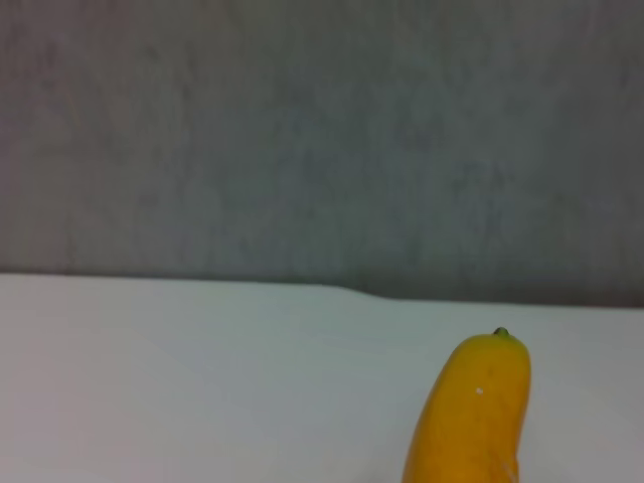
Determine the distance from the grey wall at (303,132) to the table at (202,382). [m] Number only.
0.206
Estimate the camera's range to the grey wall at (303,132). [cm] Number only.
47.4
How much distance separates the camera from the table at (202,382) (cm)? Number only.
37.7
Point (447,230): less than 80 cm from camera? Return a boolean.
true
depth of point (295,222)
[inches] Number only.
19.6
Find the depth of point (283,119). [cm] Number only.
46.9
